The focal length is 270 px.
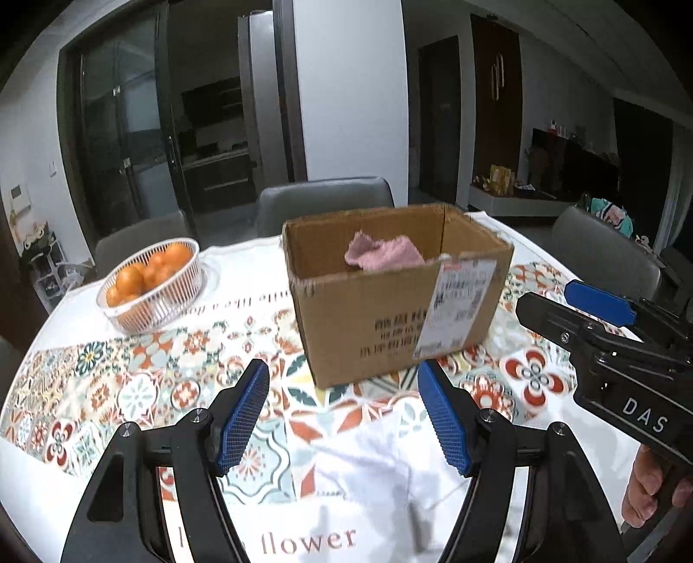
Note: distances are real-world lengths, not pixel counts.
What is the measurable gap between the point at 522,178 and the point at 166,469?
3.374m

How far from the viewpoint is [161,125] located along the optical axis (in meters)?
0.992

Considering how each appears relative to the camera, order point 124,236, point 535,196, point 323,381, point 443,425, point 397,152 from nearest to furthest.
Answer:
point 443,425 < point 323,381 < point 124,236 < point 397,152 < point 535,196

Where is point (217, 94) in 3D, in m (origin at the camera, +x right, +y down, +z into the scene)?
(-1.543, -2.453, 2.295)

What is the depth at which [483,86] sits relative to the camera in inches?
65.78

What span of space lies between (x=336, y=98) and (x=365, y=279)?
1.320m

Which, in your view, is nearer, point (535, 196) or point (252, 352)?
point (252, 352)

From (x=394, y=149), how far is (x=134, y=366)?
1.493 metres

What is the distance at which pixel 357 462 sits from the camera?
216mm

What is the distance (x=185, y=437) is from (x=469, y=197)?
2.847 meters

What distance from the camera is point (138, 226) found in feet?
1.937

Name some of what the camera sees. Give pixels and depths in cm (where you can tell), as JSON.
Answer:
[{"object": "open brown corrugated cardboard box", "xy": [390, 320], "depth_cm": 24.7}, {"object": "soft pink terry cloth", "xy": [381, 253], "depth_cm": 34.1}, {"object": "round white wire basket", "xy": [151, 310]}, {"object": "crumpled white cloth", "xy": [381, 472], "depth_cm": 20.7}]

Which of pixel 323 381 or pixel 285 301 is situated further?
pixel 285 301

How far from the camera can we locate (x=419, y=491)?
192mm

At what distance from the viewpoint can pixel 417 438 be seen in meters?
0.239

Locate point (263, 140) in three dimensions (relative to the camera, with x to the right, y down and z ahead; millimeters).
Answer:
(-462, -892, 1307)

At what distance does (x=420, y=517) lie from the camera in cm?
17.0

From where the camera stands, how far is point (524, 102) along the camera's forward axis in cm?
176.6
